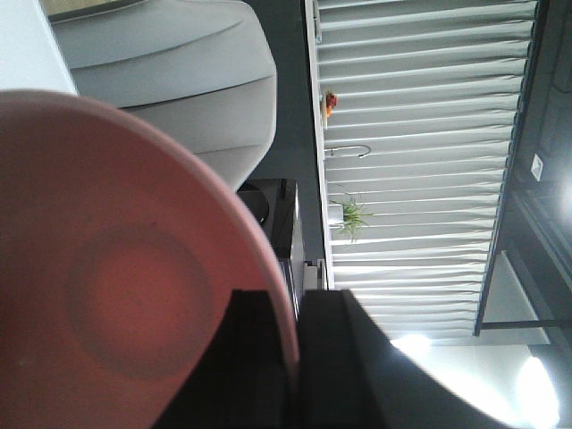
Which object, the spot at pixel column 17, row 24 or the spot at pixel column 63, row 389, has more distance to the camera? Answer: The spot at pixel column 17, row 24
In this photo, does the spot at pixel column 91, row 120 lie less than 20cm from the point the shot was taken from? Answer: Yes
what depth is the spot at pixel column 214, row 206 at Answer: About 14.1cm
Judging by depth only, is the spot at pixel column 131, row 258 nearer to the viewer than the spot at pixel column 381, row 415? Answer: No
